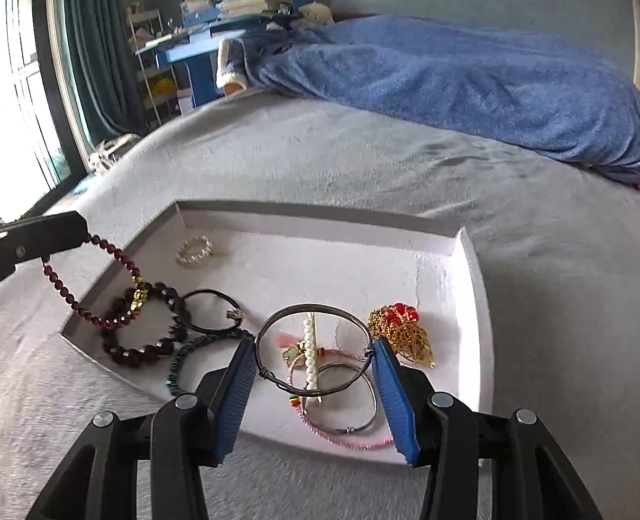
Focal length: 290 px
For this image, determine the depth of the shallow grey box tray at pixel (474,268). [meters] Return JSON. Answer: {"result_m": 0.190}
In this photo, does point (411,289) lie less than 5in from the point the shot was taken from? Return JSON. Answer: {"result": false}
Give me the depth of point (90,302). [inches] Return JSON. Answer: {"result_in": 7.4}
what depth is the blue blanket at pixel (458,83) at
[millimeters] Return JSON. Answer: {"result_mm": 577}
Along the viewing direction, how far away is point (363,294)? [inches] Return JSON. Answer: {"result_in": 8.7}
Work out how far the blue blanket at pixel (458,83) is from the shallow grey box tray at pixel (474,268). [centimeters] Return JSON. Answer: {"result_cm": 64.2}
